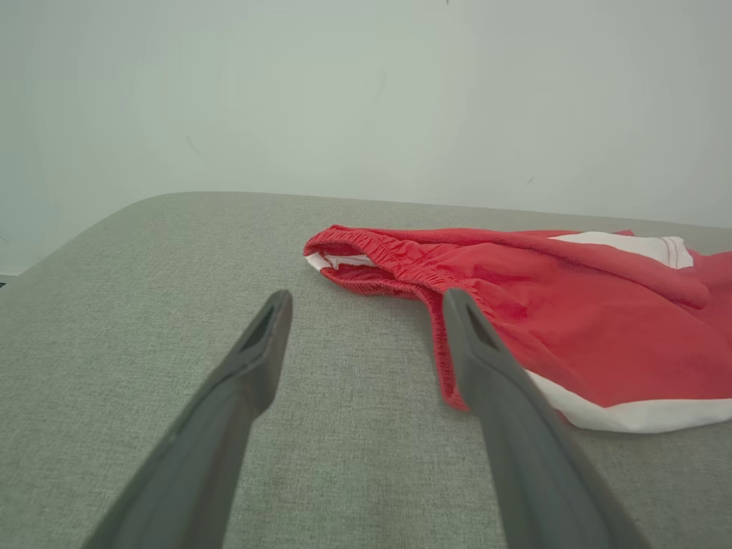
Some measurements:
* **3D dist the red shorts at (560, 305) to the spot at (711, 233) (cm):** 35.9
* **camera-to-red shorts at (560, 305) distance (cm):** 25.7
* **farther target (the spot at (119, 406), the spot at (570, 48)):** spot at (570, 48)
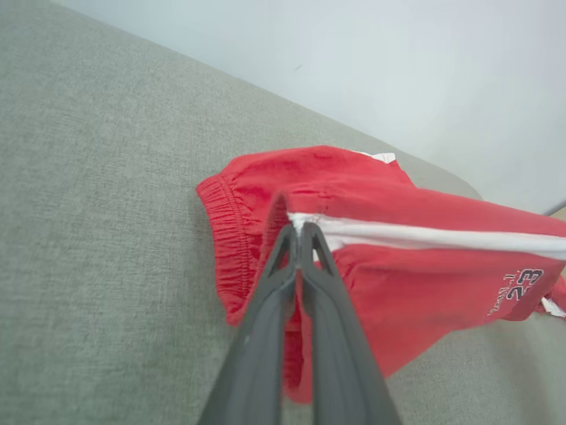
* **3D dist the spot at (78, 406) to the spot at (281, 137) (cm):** 27.3
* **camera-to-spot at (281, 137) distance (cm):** 31.7
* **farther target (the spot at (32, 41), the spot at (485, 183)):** spot at (485, 183)
